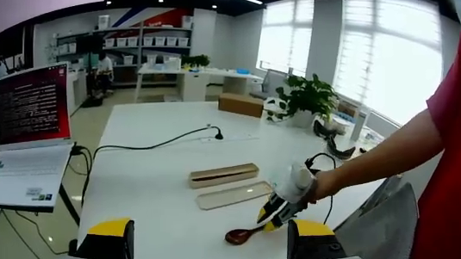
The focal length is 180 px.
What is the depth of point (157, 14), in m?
4.872
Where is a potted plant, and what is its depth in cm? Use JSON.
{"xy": [309, 98], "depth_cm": 104.9}
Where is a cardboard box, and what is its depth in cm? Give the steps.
Location: (233, 102)
Edge pixels: (219, 100), (262, 108)
Size in the image = √((262 − 219)² + (108 − 100)²) = 44 px
Physical size ≈ 29.4 cm
Distance from the camera = focal length × physical size ÷ size in the image = 180 × 29.4 ÷ 44 = 120.3 cm
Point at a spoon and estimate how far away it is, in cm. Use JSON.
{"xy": [237, 236], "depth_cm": 37.3}
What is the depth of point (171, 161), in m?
0.637
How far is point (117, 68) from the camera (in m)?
4.975
